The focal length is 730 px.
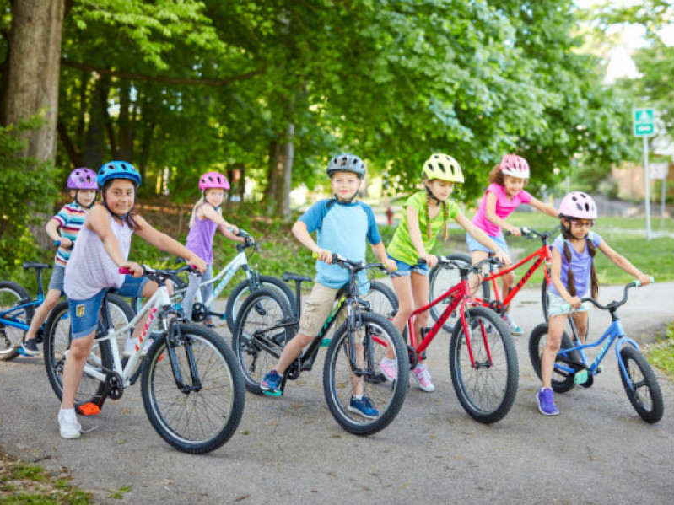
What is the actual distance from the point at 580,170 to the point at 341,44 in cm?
3331

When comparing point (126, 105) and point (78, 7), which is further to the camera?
point (126, 105)

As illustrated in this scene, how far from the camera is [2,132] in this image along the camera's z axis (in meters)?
11.6

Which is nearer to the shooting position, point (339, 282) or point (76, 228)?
point (339, 282)

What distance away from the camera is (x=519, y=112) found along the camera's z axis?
14915 mm

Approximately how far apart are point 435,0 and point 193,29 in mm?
4490

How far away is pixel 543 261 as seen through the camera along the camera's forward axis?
23.2 ft

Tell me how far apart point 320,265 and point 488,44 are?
11.1 meters

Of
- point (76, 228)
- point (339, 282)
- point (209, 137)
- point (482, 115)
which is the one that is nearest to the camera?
point (339, 282)

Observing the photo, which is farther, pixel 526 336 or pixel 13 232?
pixel 13 232

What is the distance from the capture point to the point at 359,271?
4884mm

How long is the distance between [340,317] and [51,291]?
2.64m

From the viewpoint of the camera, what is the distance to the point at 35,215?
1223cm

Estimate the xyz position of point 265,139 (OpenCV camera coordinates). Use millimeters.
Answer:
(-1918, -3022, 19551)

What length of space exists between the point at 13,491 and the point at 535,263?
4.88 m

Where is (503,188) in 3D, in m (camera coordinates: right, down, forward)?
(1.67, -0.65, 7.38)

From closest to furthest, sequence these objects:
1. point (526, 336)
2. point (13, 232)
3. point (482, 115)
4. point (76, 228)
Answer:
1. point (76, 228)
2. point (526, 336)
3. point (13, 232)
4. point (482, 115)

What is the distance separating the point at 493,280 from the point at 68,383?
4224mm

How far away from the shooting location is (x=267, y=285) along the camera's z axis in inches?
265

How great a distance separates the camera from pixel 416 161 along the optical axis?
17.5 metres

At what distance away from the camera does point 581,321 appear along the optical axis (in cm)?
573

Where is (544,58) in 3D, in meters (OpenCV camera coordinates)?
(5.39, -5.04, 19.03)

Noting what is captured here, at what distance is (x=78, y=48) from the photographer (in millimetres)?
17742
